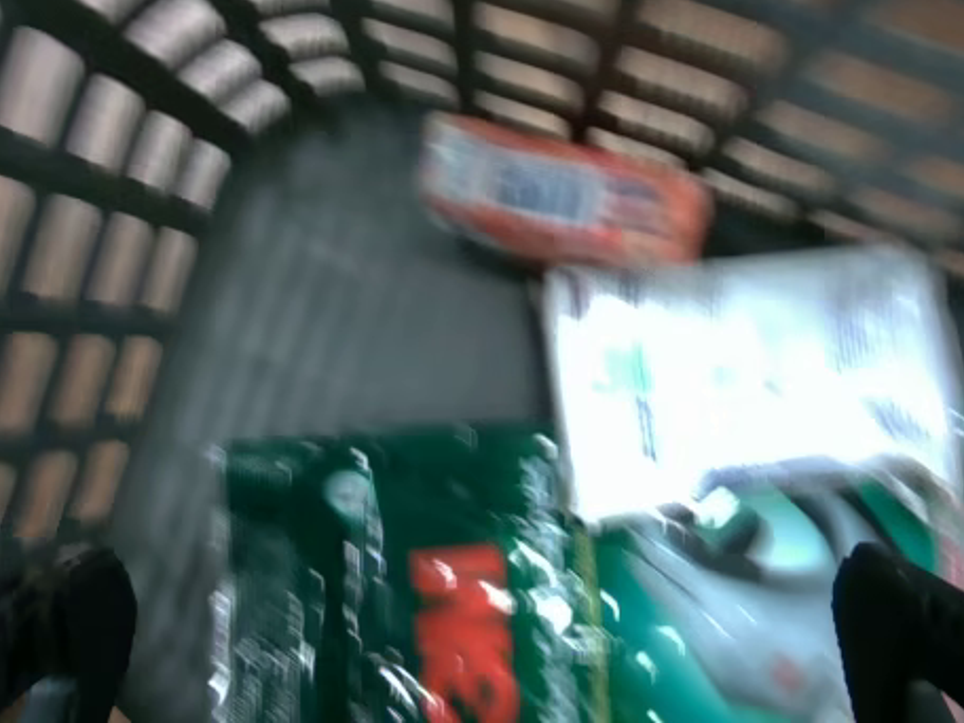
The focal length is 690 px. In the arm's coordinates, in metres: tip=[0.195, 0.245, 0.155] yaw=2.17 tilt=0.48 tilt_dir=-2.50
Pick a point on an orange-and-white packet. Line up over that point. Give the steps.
Orange-and-white packet: pixel (563, 204)
Spot straight below the gripper: (491, 456)
Error right in the image ≈ 0.018 m
Error up in the image ≈ 0.072 m
Image right, in the arm's axes = (cos(yaw), sin(yaw)) = (cos(2.17), sin(2.17)) = (-0.564, 0.826)
Image up, in the arm's axes = (-sin(yaw), cos(yaw)) = (-0.826, -0.564)
Move = error right × image right + error up × image up = 0.018 × (-0.564, 0.826) + 0.072 × (-0.826, -0.564) = (-0.070, -0.026) m
Goal = tip + move = (0.195, 0.245) + (-0.070, -0.026) = (0.125, 0.219) m
Distance to move = √((-0.070)² + (-0.026)²) = 0.075 m
Lined up before the move (within 0.02 m)? 0.075 ≥ 0.02, so no
